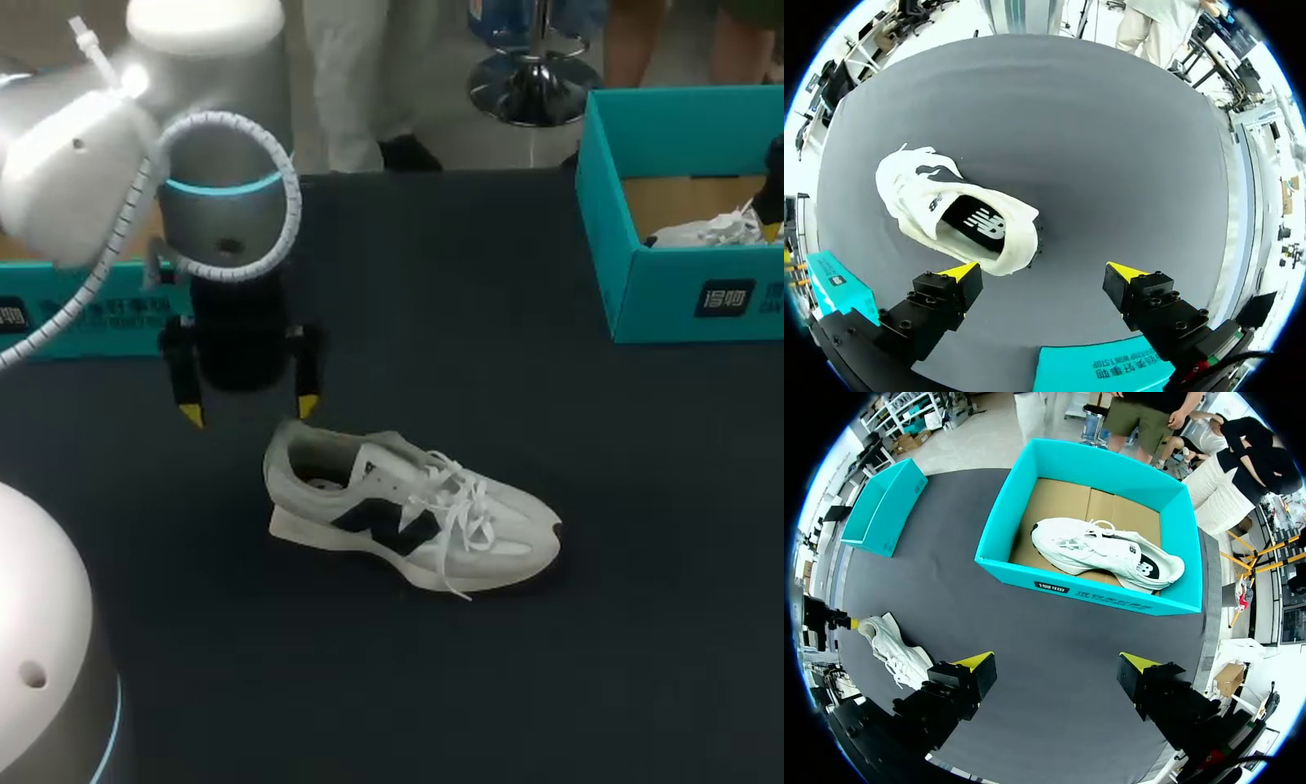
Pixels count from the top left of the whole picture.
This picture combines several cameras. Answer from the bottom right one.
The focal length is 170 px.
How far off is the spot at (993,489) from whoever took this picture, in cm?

37.6

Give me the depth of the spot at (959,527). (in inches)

14.1

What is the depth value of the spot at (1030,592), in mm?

346

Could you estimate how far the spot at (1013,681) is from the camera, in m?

0.320

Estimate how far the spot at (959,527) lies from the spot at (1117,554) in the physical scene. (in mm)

369

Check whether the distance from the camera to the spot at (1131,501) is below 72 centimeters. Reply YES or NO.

YES

